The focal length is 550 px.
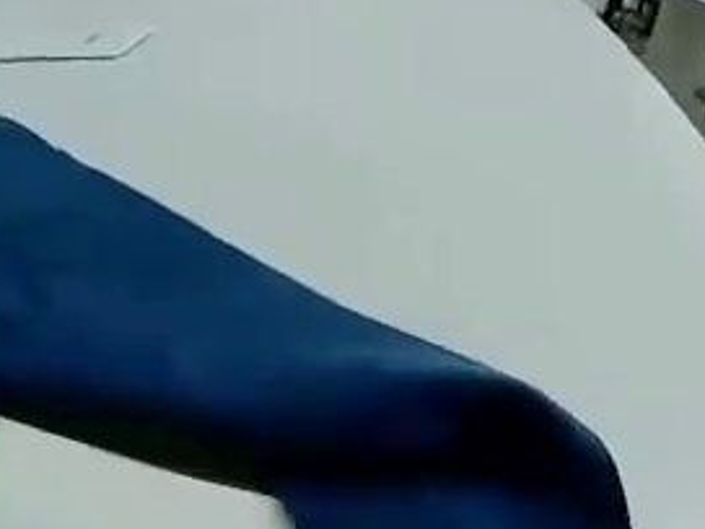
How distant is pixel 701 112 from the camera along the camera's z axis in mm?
2225

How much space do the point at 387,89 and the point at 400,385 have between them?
23.5 cm

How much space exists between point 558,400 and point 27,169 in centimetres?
24.6

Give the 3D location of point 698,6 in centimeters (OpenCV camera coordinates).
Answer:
(181.1, -138.0, 222.0)

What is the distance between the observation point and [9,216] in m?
0.198

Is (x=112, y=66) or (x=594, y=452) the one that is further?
(x=112, y=66)

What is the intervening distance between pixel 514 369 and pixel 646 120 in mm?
292

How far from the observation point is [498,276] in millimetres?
214

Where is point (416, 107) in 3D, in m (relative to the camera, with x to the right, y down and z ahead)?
(0.038, -0.094, 0.318)

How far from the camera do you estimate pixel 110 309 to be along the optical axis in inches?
6.60

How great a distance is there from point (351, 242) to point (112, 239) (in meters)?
0.094

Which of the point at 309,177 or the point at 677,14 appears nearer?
the point at 309,177

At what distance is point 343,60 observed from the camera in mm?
361

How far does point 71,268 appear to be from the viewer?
0.180m

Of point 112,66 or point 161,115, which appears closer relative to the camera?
point 161,115

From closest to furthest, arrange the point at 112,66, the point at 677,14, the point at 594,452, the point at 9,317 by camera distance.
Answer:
the point at 594,452, the point at 9,317, the point at 112,66, the point at 677,14

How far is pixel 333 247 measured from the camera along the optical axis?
21.5 cm

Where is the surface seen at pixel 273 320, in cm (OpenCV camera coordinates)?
(-2.5, 1.8, 17.2)

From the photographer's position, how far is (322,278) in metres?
0.202

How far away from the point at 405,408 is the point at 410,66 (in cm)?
28.8

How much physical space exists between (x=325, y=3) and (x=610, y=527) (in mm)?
474

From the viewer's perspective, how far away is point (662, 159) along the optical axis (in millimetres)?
321

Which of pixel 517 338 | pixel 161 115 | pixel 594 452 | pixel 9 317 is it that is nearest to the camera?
pixel 594 452
